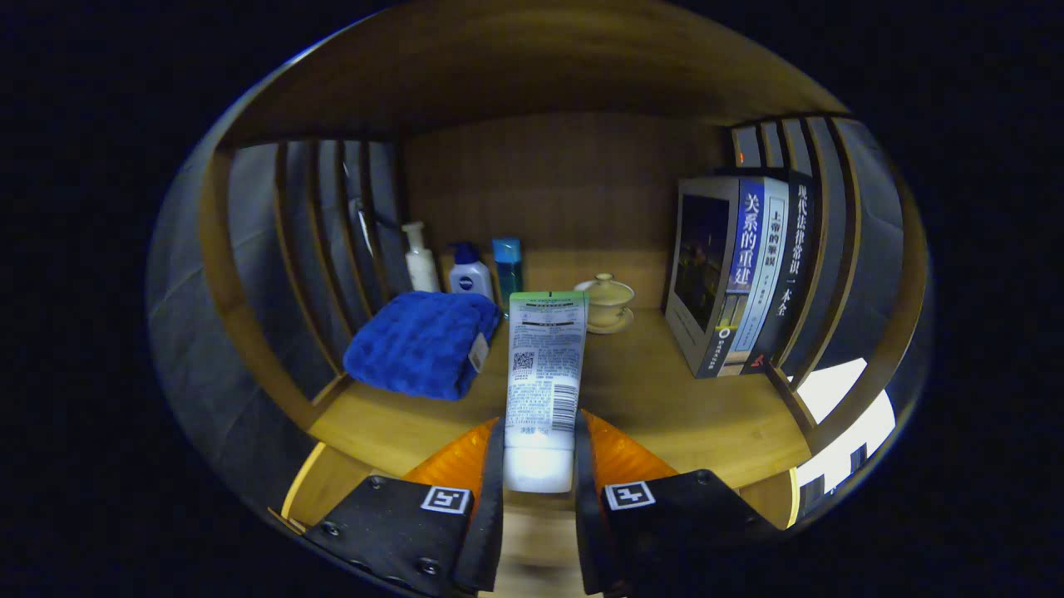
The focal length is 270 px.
The white squeeze tube has a width of 3.5 cm.
The nearer to the camera, of the white pump bottle at pixel (420, 260) and the saucer, is the saucer.
Between the folded blue towel and the blue cap, the one that comes first in depth is the folded blue towel.
